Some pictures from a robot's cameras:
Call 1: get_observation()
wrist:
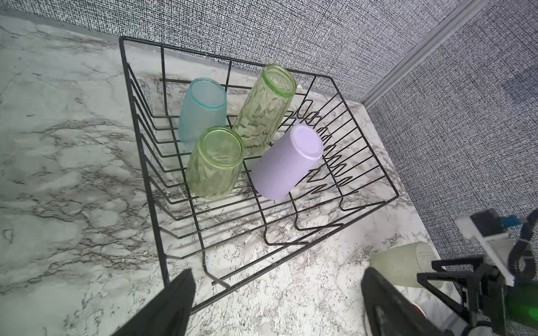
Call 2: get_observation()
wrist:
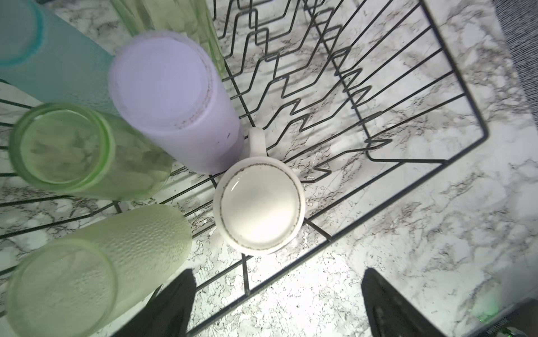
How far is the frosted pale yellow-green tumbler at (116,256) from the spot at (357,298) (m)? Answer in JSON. {"value_m": 0.303}
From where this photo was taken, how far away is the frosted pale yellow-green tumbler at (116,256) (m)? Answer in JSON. {"value_m": 0.115}
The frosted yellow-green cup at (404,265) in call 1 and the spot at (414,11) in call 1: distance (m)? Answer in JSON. {"value_m": 0.671}
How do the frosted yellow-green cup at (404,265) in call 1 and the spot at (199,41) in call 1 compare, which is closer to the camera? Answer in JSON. {"value": "frosted yellow-green cup at (404,265) in call 1"}
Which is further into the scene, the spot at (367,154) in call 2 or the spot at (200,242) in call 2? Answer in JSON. {"value": "spot at (367,154) in call 2"}
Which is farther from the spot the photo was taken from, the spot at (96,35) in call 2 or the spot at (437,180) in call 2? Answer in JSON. {"value": "spot at (437,180) in call 2"}
